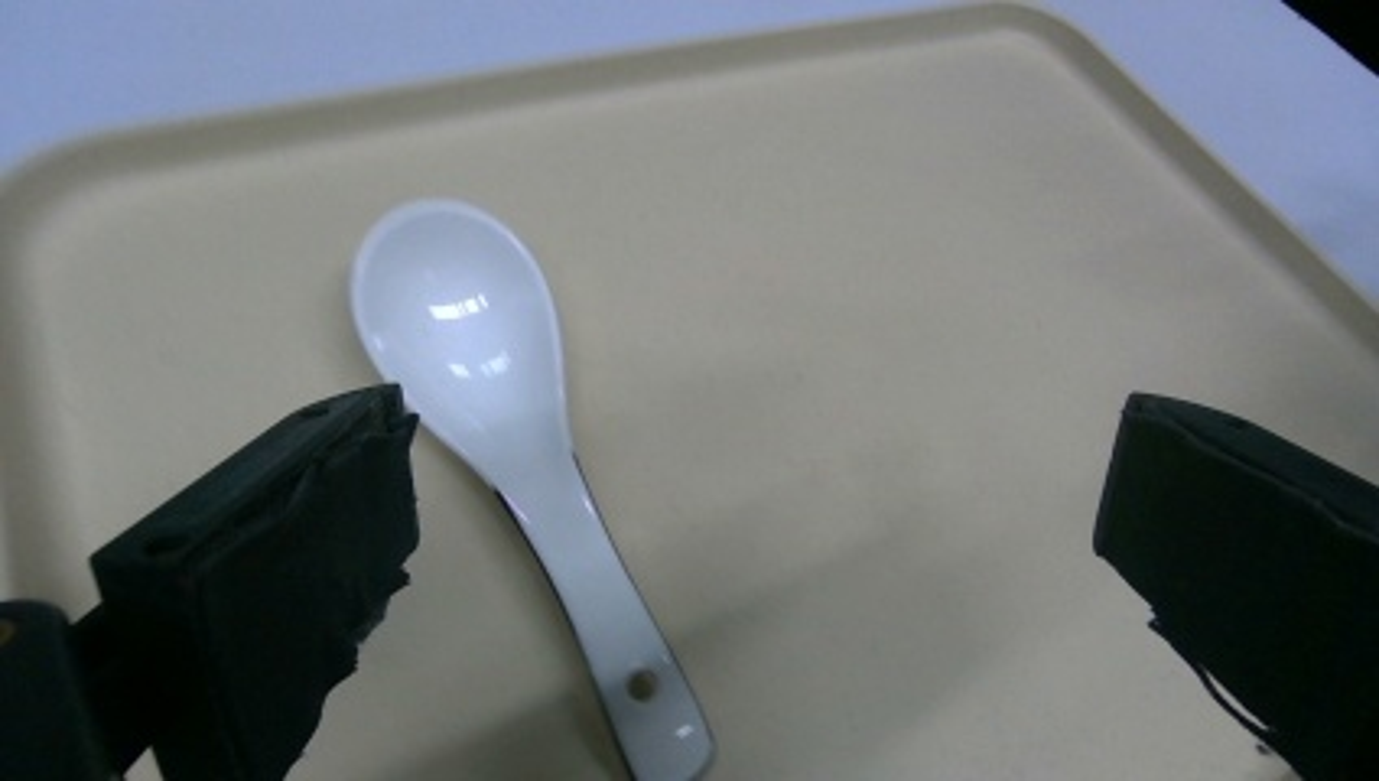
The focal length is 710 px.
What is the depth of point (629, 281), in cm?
19.8
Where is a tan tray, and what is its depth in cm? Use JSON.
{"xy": [889, 235], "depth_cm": 22.8}
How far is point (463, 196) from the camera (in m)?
0.20
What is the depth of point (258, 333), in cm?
16.8
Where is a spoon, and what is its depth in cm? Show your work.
Position in the image: (453, 304)
Edges: (391, 211), (689, 685)
Size in pixels = √((689 - 391)² + (685 - 211)²) = 560 px
True size ≈ 12.5 cm
Depth = focal length · true size / size in pixels = 710 · 12.5 / 560 = 15.8 cm
